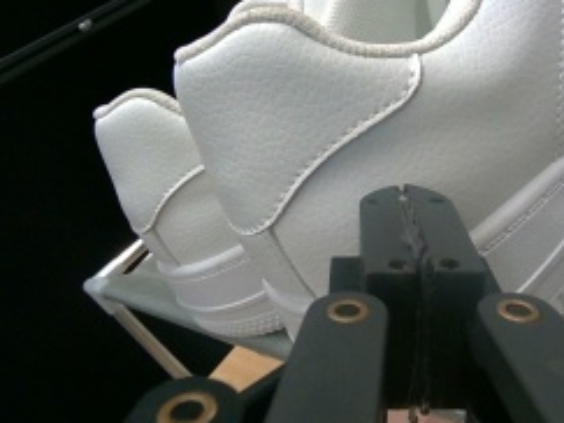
Work out which of pixel (82, 421) and pixel (393, 214) is closer to the camera. -> Pixel (393, 214).
Camera distance of pixel (198, 233)? -> Approximately 17.8 cm.
Tell me how far into the scene pixel (321, 105) sits, measured from the camera. -> Approximately 11.3 cm.
Distance of pixel (230, 282) from the lens? -> Approximately 18.0 cm.
What's the distance from my viewpoint to pixel (226, 149)? -> Approximately 11.8 cm.
Along the viewing direction, how far away is pixel (217, 140)? -> Approximately 11.7 cm.
